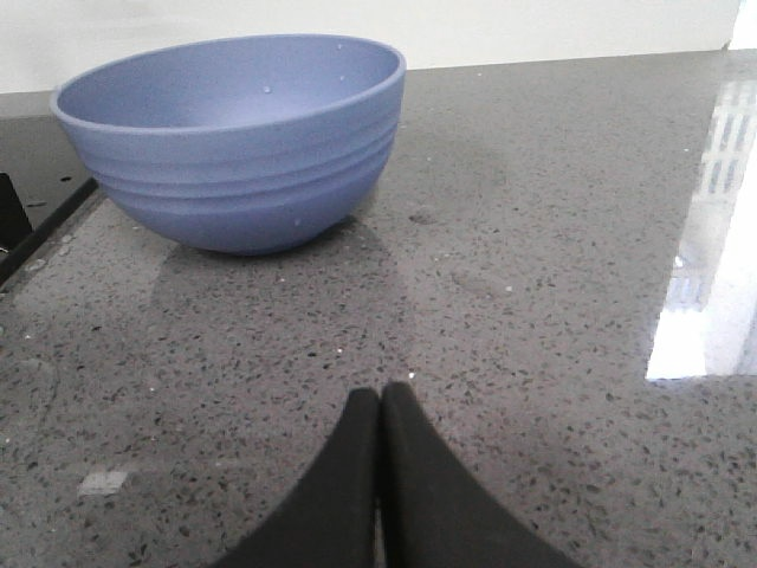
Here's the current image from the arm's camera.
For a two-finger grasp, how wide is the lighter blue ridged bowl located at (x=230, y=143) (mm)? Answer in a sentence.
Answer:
The lighter blue ridged bowl located at (x=230, y=143) is roughly 123 mm across.
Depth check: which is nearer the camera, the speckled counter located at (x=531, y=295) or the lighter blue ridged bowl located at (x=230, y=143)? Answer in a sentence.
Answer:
Comparing how far the speckled counter located at (x=531, y=295) and the lighter blue ridged bowl located at (x=230, y=143) are from the camera, the nearer is the lighter blue ridged bowl.
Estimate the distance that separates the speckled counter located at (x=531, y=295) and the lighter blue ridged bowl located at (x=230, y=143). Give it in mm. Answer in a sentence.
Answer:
The direct distance between the speckled counter located at (x=531, y=295) and the lighter blue ridged bowl located at (x=230, y=143) works out to 126 mm.
